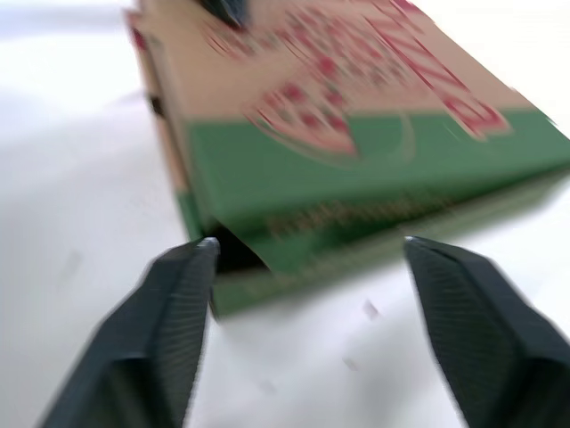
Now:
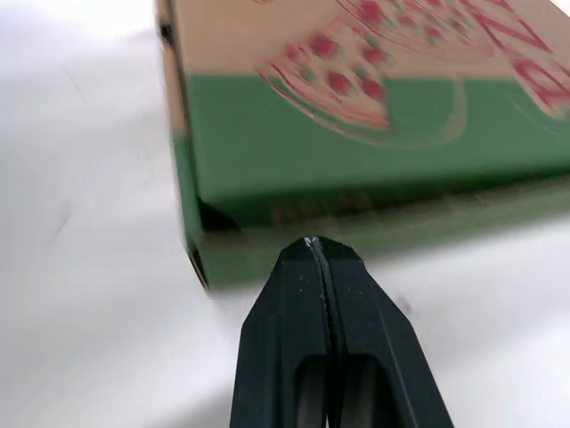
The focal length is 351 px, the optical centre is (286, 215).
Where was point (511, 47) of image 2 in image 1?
[440, 88]
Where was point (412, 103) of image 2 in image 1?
[371, 134]
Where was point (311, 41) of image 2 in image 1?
[283, 90]
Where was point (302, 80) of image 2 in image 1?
[281, 121]
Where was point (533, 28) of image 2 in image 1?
[454, 74]
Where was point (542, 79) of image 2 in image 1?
[467, 112]
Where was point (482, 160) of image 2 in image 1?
[431, 175]
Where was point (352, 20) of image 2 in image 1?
[313, 72]
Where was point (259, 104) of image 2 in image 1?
[250, 141]
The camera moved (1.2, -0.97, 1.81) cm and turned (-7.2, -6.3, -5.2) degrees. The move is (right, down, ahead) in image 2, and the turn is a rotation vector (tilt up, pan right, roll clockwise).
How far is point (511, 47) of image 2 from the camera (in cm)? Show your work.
In image 1: (440, 88)
Lens distortion: small
Corrected for the turn = (440, 88) rotated by (7.2, 6.3, 5.2) degrees = (514, 44)
Shift in x = 514 − 511 = 3 px, too small to triangulate
Depth by eye ≈ 16.0 cm
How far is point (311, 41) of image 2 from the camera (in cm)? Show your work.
In image 1: (283, 90)
Lens distortion: small
Corrected for the turn = (283, 90) rotated by (7.2, 6.3, 5.2) degrees = (337, 39)
Shift in x = 337 − 311 = 26 px
Pixels from centre = 337 − 286 = 51 px
Depth = (focal length × move right − pixels from centre × move ahead) ÷ shift = (351 × 1.2 − 51 × 1.81) ÷ 26 = (421.2 − 92.31) ÷ 26 = 328.89 ÷ 26 = 12.6 cm
